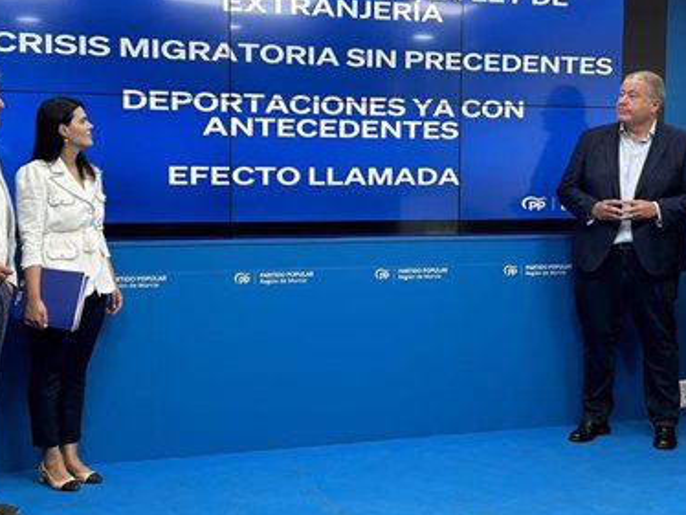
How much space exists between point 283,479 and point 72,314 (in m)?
1.13

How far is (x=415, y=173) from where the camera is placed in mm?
4345

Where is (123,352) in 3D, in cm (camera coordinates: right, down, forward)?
(-97, 42, 397)

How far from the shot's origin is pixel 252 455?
4107 mm

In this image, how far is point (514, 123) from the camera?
446 centimetres

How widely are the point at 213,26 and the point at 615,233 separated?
210cm

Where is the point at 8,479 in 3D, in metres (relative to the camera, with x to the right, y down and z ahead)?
(-1.40, 0.93, 3.75)

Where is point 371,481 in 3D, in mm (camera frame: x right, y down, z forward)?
(119, 932, 3747)

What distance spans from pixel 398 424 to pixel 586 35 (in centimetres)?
218

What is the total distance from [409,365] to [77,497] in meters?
1.65

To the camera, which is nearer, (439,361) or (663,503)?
(663,503)

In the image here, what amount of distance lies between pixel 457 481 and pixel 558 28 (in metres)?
2.30

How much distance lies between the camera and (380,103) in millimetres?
4276

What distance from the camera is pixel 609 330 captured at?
4325 millimetres

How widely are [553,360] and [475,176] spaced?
1011 millimetres

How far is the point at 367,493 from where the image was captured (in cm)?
359

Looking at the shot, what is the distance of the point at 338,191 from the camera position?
14.0 ft

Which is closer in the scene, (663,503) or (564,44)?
(663,503)

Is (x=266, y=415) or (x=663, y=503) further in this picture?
(x=266, y=415)

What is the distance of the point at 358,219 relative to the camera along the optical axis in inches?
169

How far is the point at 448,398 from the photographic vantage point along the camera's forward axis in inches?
174
